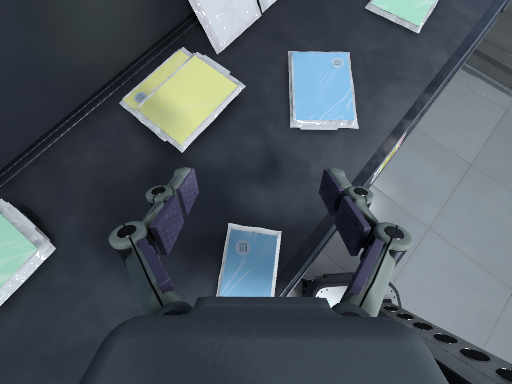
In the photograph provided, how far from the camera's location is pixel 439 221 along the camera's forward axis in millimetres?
1299

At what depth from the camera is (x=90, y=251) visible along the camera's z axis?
0.204 metres

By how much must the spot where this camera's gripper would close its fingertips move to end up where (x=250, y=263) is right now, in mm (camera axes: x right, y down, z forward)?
(-8, 79, 54)

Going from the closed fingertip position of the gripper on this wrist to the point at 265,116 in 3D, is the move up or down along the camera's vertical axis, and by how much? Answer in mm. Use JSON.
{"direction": "up", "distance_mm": 90}

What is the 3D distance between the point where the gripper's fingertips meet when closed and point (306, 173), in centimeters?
10.2

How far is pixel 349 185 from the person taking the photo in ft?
0.391

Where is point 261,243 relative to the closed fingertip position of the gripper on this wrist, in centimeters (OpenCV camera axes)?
(0.4, 6.0, 5.9)

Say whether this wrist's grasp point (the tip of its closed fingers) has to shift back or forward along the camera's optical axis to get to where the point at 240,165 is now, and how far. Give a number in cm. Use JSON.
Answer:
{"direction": "forward", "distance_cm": 8.5}

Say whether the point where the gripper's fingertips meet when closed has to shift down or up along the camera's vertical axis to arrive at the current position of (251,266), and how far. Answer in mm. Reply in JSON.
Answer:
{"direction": "down", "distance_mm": 82}

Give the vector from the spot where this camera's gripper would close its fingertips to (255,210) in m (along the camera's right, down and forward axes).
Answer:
(-0.003, 0.026, 0.074)

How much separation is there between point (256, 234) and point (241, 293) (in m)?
0.059

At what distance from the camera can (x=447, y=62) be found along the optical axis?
256 millimetres

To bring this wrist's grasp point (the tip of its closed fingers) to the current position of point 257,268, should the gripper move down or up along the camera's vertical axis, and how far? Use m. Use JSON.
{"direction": "down", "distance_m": 0.084}

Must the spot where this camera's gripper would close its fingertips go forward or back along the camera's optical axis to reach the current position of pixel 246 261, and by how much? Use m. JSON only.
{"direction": "forward", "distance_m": 0.055}

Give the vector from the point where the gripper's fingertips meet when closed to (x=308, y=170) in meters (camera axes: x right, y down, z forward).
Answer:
(0.060, -0.020, 0.084)

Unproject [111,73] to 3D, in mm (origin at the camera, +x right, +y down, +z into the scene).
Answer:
(-181, -149, 237)

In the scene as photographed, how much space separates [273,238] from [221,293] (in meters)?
0.075

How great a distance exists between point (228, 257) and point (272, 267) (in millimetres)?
46

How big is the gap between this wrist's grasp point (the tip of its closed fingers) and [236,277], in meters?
0.108

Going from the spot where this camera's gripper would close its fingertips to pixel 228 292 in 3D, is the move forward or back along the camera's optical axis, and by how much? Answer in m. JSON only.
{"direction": "forward", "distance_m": 0.048}
